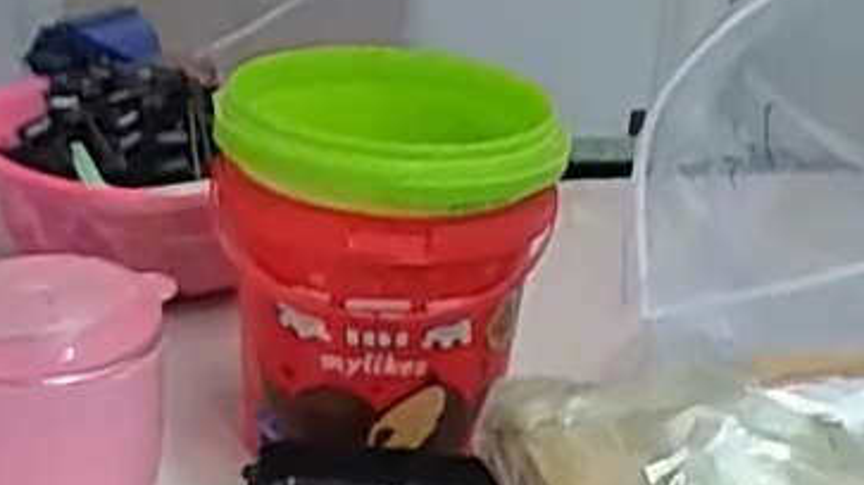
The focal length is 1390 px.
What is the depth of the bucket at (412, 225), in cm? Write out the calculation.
Endpoints: (389, 47), (389, 447)
Actual span ≈ 16.5 cm
Span in pixels = 447 - 47 = 400 px
Distance = focal length · actual span / span in pixels = 1390 · 16.5 / 400 = 57.3 cm
